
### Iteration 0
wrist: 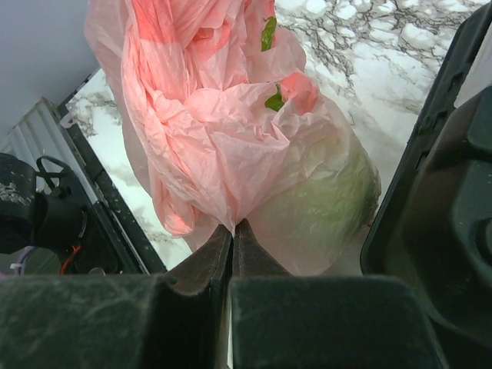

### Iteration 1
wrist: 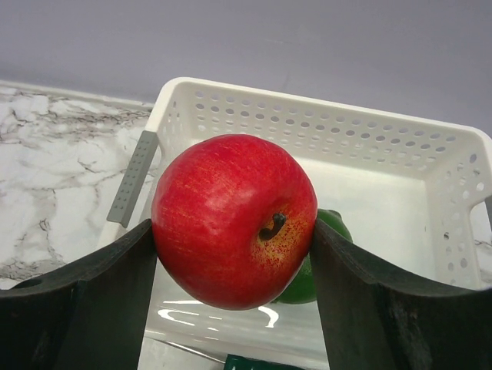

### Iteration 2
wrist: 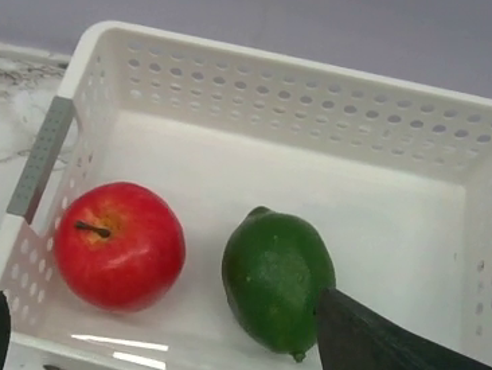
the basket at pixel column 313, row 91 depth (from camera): 35.9 cm.
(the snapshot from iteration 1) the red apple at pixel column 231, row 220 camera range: 10.7 cm.
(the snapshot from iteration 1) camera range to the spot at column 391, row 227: 30.7 cm.
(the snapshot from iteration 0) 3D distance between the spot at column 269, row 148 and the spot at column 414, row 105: 22.8 cm.
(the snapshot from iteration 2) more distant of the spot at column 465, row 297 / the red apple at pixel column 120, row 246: The spot at column 465, row 297.
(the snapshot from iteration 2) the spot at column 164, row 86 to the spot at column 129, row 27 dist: 5.1 cm.
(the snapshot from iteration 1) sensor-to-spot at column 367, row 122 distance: 27.8 cm.
